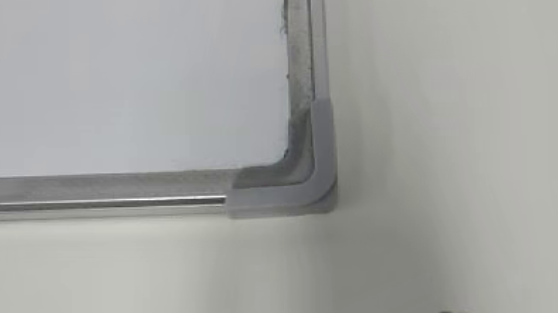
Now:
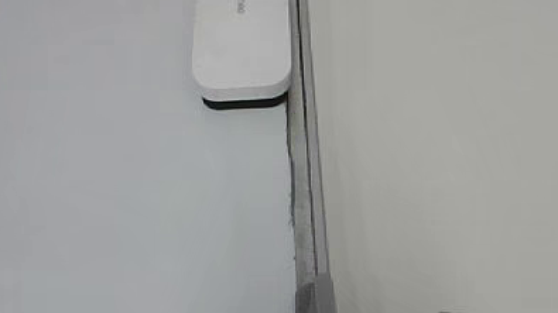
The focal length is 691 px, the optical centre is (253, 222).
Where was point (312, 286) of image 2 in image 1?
[309, 114]
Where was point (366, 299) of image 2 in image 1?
[372, 125]
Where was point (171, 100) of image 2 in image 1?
out of view
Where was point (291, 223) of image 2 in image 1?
[283, 29]
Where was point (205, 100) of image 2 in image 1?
out of view
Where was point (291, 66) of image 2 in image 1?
out of view
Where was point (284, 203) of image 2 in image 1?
[275, 2]
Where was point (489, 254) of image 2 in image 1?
[522, 66]
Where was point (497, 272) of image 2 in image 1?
[530, 90]
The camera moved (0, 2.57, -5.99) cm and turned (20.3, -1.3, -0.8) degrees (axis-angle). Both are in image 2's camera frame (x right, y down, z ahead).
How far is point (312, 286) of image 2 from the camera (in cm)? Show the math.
Match in image 1: (309, 114)
Lens distortion: small
Without the rotation = (309, 114) rotated by (-20.3, 1.3, 0.8) degrees = (325, 363)
Disparity in y = 363 - 286 = 77 px
Pixels from centre = 363 - 222 = 141 px
Depth = (focal length * move down - pixels from centre * move ahead) / disparity = (691 * 2.57 - 141 * (-5.99)) / 77 = (1775.87 - (-844.59)) / 77 = 2620.46 / 77 = 34.0 cm
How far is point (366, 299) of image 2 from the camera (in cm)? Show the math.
Match in image 1: (372, 125)
Lens distortion: small
Without the rotation = (372, 125) rotated by (-20.3, 1.3, 0.8) degrees = (390, 375)
Disparity in y = 375 - 299 = 76 px
Pixels from centre = 375 - 222 = 153 px
Depth = (focal length * move down - pixels from centre * move ahead) / disparity = (691 * 2.57 - 153 * (-5.99)) / 76 = (1775.87 - (-916.47)) / 76 = 2692.34 / 76 = 35.4 cm
